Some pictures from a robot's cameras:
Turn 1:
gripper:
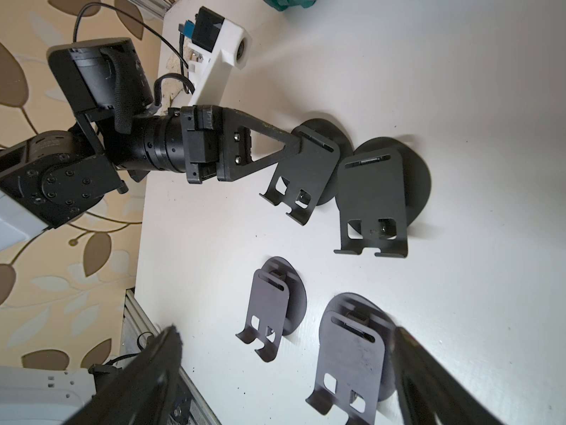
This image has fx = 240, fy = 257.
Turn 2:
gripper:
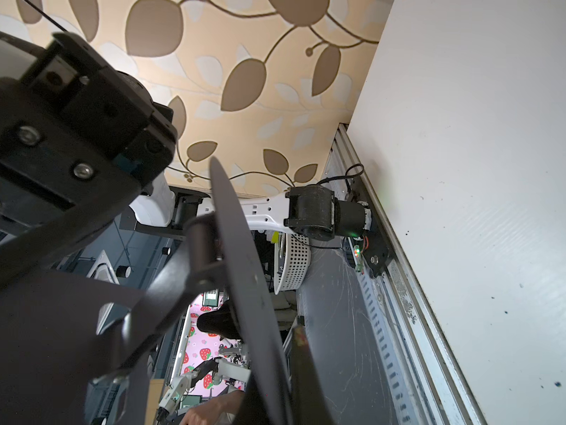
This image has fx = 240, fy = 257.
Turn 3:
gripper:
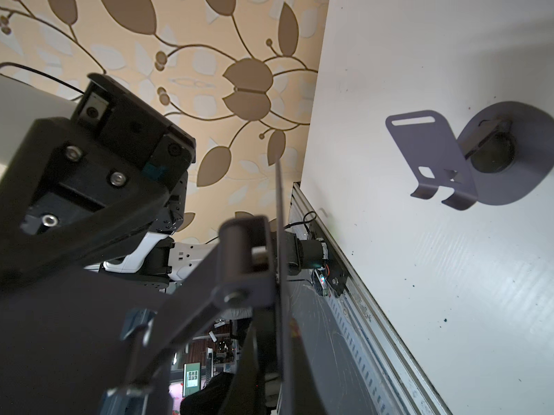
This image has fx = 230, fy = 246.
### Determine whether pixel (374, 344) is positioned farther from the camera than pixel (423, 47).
yes

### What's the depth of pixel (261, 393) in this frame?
7 cm

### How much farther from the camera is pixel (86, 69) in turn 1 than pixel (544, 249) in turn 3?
4 cm

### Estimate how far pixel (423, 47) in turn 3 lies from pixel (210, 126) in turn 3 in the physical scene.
55 cm

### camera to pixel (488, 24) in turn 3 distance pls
21 cm

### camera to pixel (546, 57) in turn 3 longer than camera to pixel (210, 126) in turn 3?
no

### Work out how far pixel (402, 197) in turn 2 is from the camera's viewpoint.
36 cm

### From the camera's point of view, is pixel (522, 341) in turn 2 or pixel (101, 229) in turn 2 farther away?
pixel (522, 341) in turn 2

